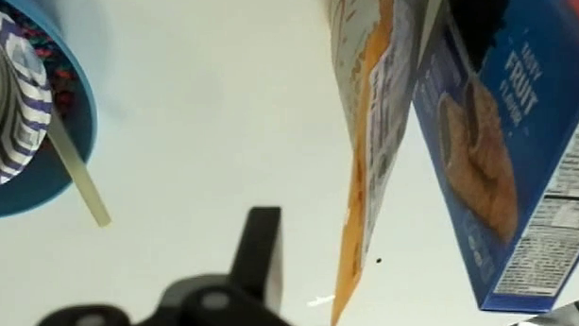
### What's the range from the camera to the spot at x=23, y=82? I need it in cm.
38.6 cm

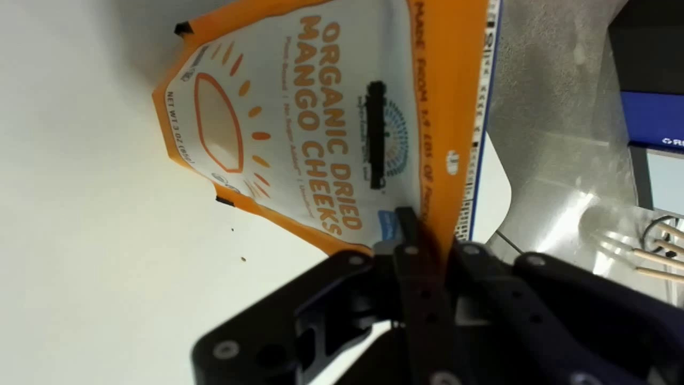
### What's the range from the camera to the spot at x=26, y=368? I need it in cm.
27.9 cm

